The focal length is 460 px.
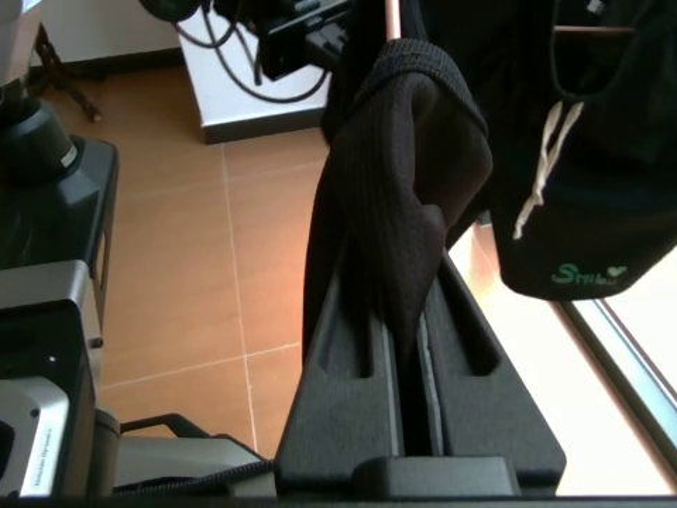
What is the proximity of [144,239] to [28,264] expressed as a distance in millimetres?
1212

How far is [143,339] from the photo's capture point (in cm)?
133.4

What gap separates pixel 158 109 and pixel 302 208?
1.014m

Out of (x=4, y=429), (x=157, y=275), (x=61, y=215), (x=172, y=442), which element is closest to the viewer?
(x=4, y=429)

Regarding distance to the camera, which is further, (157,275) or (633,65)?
(157,275)

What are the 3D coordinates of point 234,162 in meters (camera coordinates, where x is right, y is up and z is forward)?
(-0.429, 0.371, 1.867)

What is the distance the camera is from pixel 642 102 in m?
0.434

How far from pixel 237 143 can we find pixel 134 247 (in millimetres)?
648

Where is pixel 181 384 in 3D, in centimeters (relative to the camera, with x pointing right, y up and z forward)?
(-42.8, -35.3, 123.4)

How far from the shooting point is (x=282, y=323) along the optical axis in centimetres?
134.8

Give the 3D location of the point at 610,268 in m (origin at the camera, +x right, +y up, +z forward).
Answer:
(0.359, -0.020, 0.590)

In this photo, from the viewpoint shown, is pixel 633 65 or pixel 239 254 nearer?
pixel 633 65

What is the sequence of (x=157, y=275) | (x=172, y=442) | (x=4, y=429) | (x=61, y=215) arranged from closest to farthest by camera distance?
1. (x=4, y=429)
2. (x=61, y=215)
3. (x=172, y=442)
4. (x=157, y=275)

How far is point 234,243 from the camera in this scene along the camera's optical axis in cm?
156.6

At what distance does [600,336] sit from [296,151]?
131.0 centimetres

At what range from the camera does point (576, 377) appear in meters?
1.138

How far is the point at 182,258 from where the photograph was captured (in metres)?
1.532

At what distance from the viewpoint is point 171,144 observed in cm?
197.0

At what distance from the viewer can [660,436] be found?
992 mm

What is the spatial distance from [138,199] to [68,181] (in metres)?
1.305

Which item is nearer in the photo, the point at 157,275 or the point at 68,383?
the point at 68,383

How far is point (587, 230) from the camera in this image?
1.786ft

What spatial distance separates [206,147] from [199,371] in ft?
3.449
